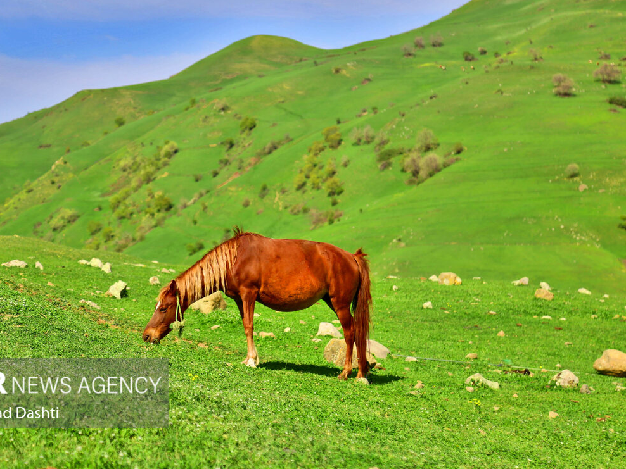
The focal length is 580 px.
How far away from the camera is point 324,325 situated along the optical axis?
22.4 meters

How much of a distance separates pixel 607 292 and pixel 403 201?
32.1 m

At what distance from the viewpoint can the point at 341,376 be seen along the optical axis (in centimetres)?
1546

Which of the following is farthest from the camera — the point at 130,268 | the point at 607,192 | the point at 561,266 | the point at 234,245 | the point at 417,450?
the point at 607,192

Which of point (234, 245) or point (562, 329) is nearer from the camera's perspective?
point (234, 245)

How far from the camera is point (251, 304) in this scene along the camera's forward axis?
49.8 ft

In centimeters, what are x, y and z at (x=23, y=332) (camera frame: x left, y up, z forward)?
(712, -241, 1397)

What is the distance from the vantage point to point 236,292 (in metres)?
15.5

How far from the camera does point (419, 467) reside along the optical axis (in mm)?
9375

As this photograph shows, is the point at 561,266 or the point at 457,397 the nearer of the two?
the point at 457,397

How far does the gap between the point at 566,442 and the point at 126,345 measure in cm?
1105

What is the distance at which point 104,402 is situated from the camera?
9.23 m

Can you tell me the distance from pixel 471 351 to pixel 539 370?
285 cm

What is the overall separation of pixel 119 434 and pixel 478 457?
6.59 meters

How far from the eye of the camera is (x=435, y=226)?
6920cm

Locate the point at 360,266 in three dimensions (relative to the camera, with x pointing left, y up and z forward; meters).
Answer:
(-1.30, -0.87, 15.92)

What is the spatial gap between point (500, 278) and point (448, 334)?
105ft

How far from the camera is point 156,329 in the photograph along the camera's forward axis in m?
15.5

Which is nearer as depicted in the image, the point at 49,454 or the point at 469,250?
the point at 49,454

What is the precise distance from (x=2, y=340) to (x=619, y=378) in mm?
19763

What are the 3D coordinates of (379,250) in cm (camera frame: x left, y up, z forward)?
(-767, -185, 6785)

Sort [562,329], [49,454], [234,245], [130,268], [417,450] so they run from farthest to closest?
[130,268]
[562,329]
[234,245]
[417,450]
[49,454]

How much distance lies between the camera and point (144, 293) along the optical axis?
26.3 metres
